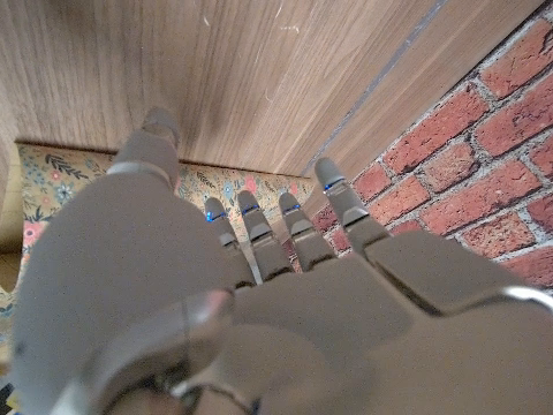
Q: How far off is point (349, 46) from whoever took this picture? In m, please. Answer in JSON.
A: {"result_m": 0.254}
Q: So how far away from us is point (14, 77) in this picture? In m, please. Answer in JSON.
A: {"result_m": 0.119}
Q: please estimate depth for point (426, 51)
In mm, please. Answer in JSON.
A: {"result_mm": 347}
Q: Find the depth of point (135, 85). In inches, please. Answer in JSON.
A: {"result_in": 6.3}
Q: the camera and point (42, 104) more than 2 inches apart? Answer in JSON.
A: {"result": true}
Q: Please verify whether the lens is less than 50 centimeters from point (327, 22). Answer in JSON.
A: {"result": true}
